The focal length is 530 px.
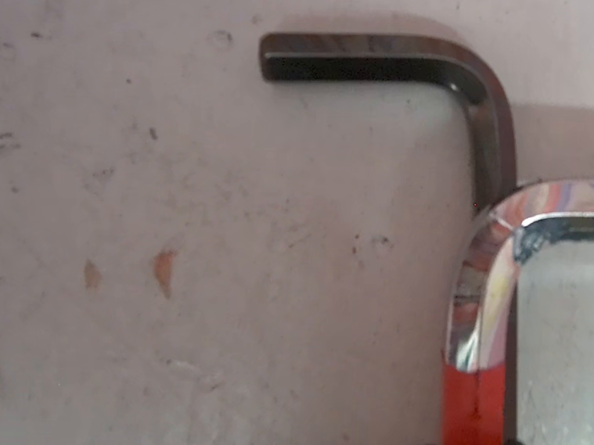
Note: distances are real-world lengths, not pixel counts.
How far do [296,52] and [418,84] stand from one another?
0.023m

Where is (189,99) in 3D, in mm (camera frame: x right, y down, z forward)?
(-18, -21, 105)

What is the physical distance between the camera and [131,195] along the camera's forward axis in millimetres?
109

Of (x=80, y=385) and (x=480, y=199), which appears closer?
(x=480, y=199)

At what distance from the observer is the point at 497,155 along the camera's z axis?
0.299 feet

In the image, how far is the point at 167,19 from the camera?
0.104 metres

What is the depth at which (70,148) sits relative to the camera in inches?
4.33

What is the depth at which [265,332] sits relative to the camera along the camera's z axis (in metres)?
0.108

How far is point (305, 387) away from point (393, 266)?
28 mm

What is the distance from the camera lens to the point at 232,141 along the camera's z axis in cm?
10.5

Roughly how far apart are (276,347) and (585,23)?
0.084 metres

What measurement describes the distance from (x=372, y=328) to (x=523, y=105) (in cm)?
5.1

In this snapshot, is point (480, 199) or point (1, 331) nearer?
point (480, 199)

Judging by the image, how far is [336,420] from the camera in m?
0.108

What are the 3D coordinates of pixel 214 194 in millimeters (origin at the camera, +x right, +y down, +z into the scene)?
(-14, -5, 106)

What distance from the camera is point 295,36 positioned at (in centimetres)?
9.8

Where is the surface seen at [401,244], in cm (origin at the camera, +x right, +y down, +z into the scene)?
(2.1, 0.4, 10.1)

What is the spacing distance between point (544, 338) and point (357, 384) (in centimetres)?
3.8

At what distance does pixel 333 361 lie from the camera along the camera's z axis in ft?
0.349
